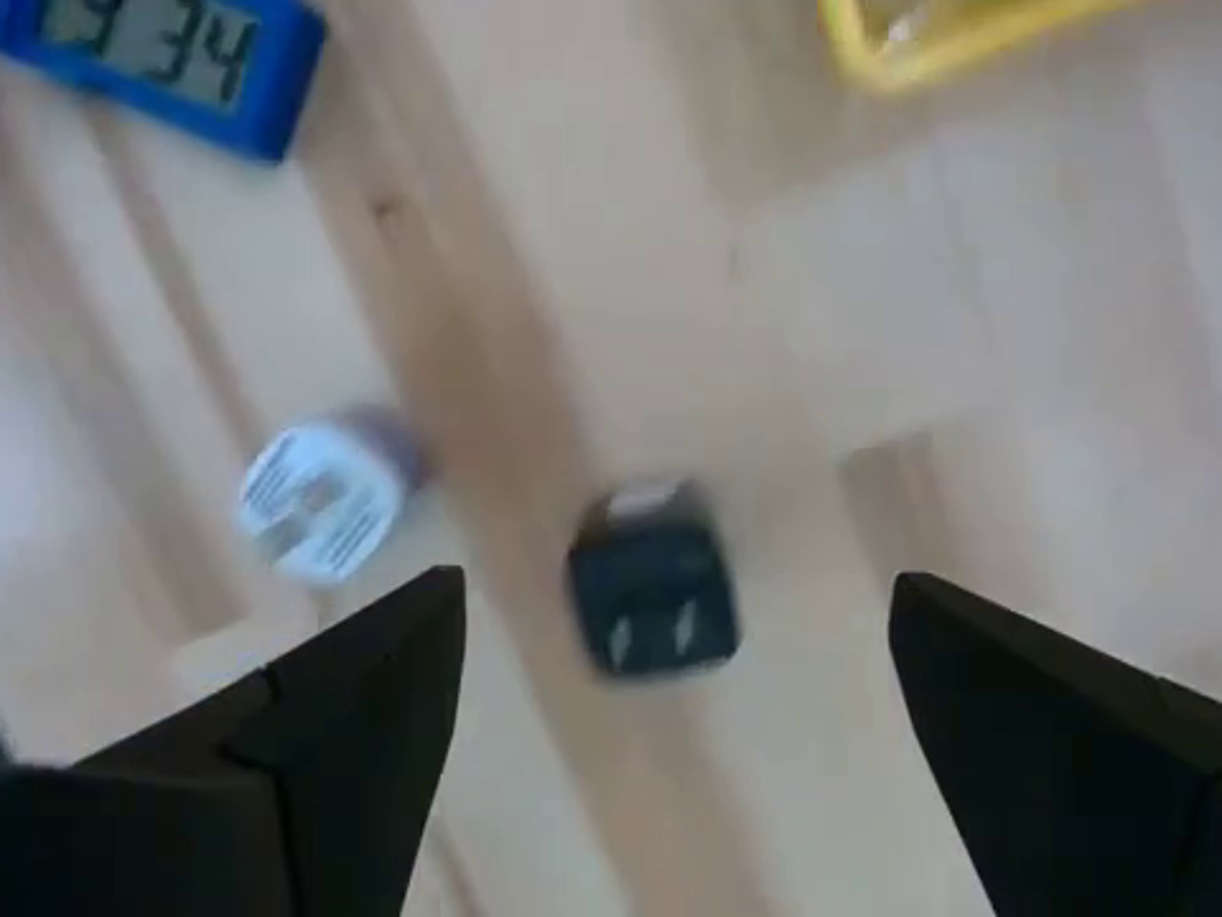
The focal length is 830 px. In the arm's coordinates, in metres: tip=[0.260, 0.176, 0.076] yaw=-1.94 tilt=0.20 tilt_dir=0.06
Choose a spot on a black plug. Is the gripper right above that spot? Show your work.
Black plug: pixel (655, 584)
Spot straight below the gripper: (684, 493)
Gap right in the image ≈ -0.005 m
Gap up in the image ≈ -0.015 m
Image right, in the arm's axes = (cos(yaw), sin(yaw)) = (cos(-1.94), sin(-1.94)) = (-0.361, -0.933)
Image up, in the arm's axes = (-sin(yaw), cos(yaw)) = (0.933, -0.361)
Move = gap right × image right + gap up × image up = -0.005 × (-0.361, -0.933) + (-0.015) × (0.933, -0.361) = (-0.012, 0.010) m
Goal = tip + move = (0.260, 0.176) + (-0.012, 0.010) = (0.248, 0.186) m
Length of the move = √((-0.012)² + 0.010²) = 0.016 m
Lined up (within 0.02 m)? 0.016 < 0.02, so yes
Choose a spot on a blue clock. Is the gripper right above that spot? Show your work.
Blue clock: pixel (164, 59)
Spot straight below the gripper: (684, 493)
Gap right in the image ≈ -0.111 m
Gap up in the image ≈ 0.090 m
Image right, in the arm's axes = (cos(yaw), sin(yaw)) = (cos(-1.94), sin(-1.94)) = (-0.361, -0.933)
Image up, in the arm's axes = (-sin(yaw), cos(yaw)) = (0.933, -0.361)
Move = gap right × image right + gap up × image up = -0.111 × (-0.361, -0.933) + 0.090 × (0.933, -0.361) = (0.124, 0.071) m
Goal = tip + move = (0.260, 0.176) + (0.124, 0.071) = (0.384, 0.247) m
Length of the move = √(0.124² + 0.071²) = 0.143 m
Lined up (within 0.02 m)? 0.143 ≥ 0.02, so no
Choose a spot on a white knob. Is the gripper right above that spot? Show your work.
White knob: pixel (322, 497)
Spot straight below the gripper: (684, 493)
Gap right in the image ≈ -0.072 m
Gap up in the image ≈ 0.001 m
Image right, in the arm's axes = (cos(yaw), sin(yaw)) = (cos(-1.94), sin(-1.94)) = (-0.361, -0.933)
Image up, in the arm's axes = (-sin(yaw), cos(yaw)) = (0.933, -0.361)
Move = gap right × image right + gap up × image up = -0.072 × (-0.361, -0.933) + 0.001 × (0.933, -0.361) = (0.027, 0.067) m
Goal = tip + move = (0.260, 0.176) + (0.027, 0.067) = (0.287, 0.243) m
Length of the move = √(0.027² + 0.067²) = 0.072 m
Lined up (within 0.02 m)? 0.072 ≥ 0.02, so no
